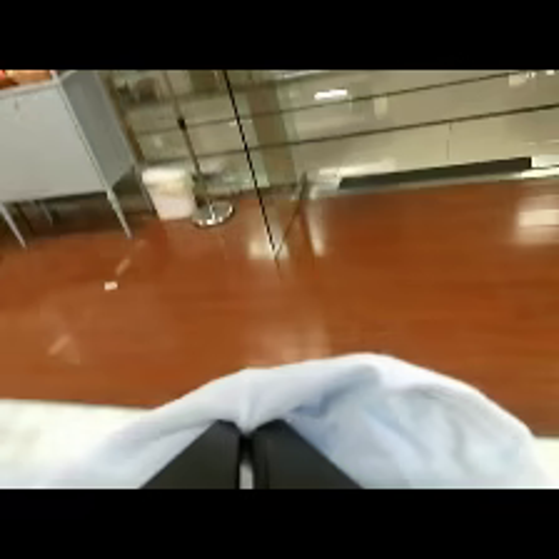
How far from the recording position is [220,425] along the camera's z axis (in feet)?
0.567

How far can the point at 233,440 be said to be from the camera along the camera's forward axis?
16.4 centimetres

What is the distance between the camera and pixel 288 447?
15.6cm
